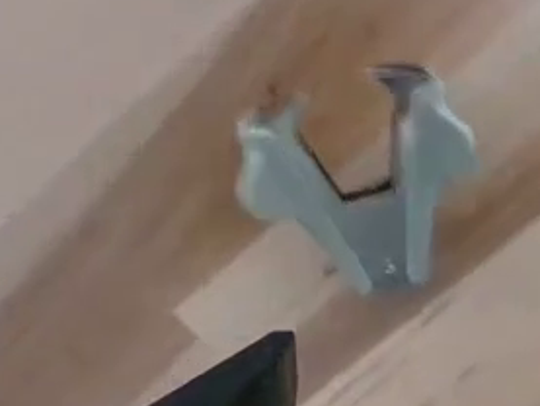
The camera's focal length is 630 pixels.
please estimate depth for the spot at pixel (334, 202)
approx. 0.158 meters

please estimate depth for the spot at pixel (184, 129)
approx. 0.165 meters

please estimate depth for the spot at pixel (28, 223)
approx. 0.175 meters

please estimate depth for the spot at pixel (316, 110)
approx. 0.161 meters

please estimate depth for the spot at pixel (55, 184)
approx. 0.172 meters

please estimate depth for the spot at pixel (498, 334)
approx. 0.168 meters

